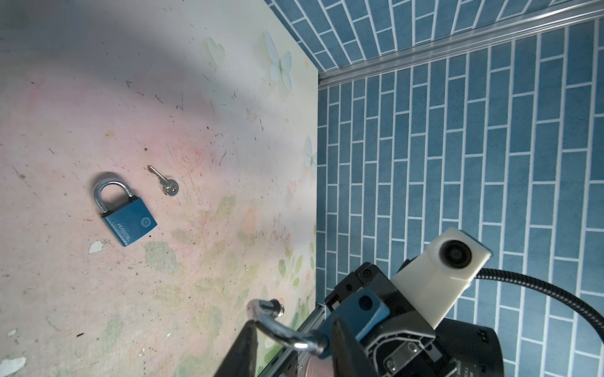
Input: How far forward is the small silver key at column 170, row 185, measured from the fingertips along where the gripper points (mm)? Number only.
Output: 185
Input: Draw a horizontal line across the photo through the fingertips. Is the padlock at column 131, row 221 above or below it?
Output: above
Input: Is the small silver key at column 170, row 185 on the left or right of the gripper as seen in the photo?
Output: left
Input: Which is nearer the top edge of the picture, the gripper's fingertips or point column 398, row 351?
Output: the gripper's fingertips
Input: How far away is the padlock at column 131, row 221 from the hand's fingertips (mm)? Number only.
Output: 212
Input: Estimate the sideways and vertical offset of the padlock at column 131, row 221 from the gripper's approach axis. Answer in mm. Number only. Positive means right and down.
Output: (-166, 24)
